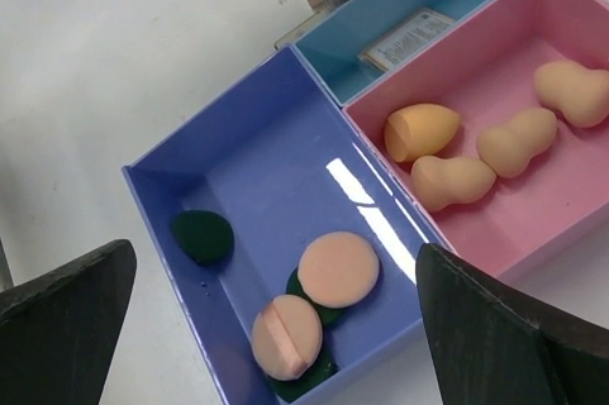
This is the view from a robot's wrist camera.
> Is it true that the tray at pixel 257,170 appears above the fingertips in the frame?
Yes.
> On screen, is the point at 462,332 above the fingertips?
No.
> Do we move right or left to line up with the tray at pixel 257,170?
Left.
